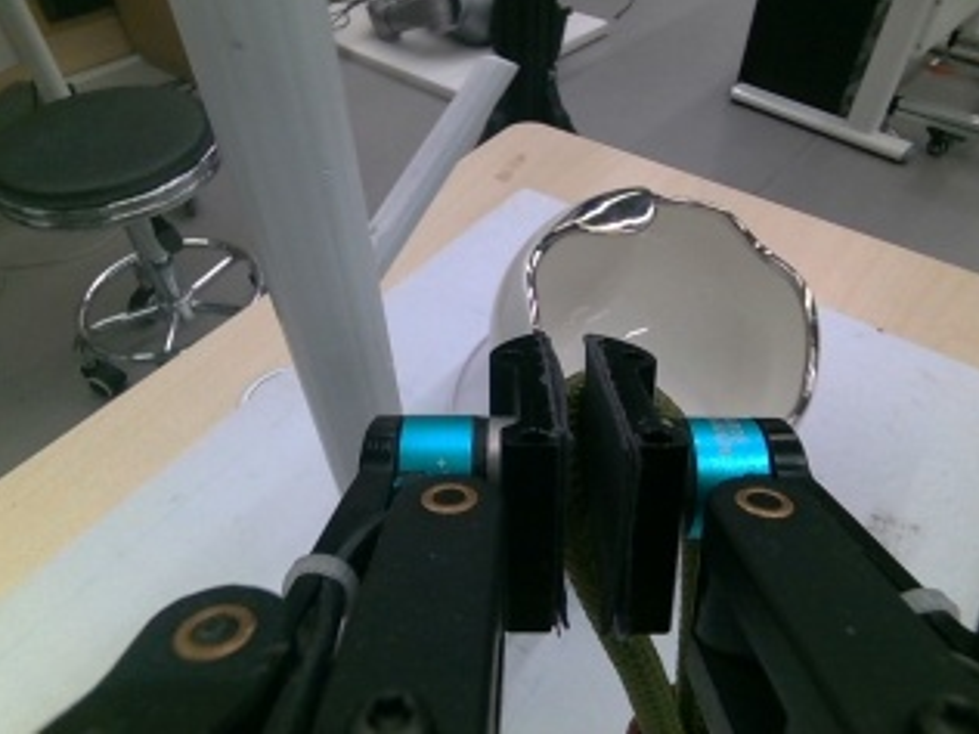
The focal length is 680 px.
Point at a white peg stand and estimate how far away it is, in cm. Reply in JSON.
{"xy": [295, 209], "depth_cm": 10.6}
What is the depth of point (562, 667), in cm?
26.4
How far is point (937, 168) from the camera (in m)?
1.723
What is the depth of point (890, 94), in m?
1.690
